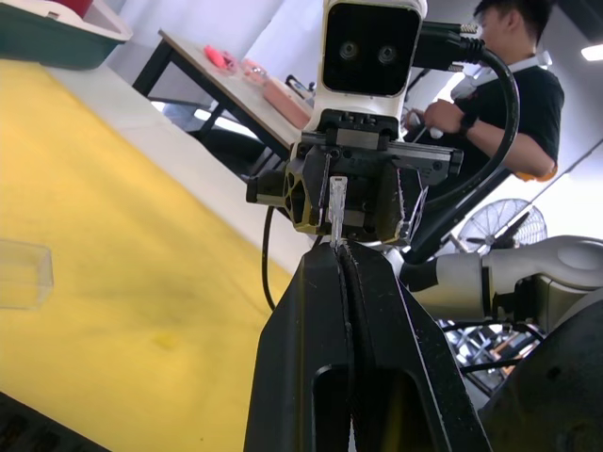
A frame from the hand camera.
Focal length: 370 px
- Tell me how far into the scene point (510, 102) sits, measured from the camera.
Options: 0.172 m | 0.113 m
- 0.172 m
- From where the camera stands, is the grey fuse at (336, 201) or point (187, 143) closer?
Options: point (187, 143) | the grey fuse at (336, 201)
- the grey fuse at (336, 201)
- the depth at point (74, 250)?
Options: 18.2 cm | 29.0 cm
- 29.0 cm
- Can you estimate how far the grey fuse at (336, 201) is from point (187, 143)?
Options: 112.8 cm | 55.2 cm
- 55.2 cm
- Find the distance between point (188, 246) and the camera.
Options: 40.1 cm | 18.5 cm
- 40.1 cm
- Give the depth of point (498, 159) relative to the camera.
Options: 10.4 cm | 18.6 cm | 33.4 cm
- 18.6 cm
